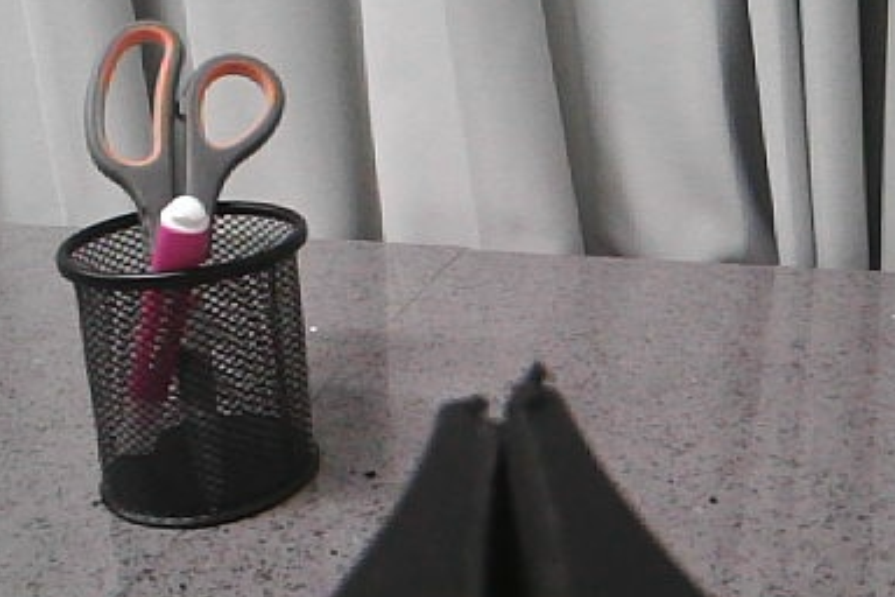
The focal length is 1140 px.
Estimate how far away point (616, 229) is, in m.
0.722
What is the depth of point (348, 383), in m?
0.523
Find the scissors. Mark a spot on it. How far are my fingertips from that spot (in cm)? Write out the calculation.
Where the fingertips would meet: at (512, 479), depth ≈ 11.7 cm
Scissors: at (182, 159), depth ≈ 46.4 cm
Forward = object depth - fingertip depth = 46.4 - 11.7 = 34.7 cm
Right of the fingertips ≈ -13.2 cm
Down from the fingertips ≈ -3.6 cm
Straight-line distance = √(forward² + right² + down²) = √(34.7² + (-13.2)² + (-3.6)²) = 37.3 cm
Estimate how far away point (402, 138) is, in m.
0.711
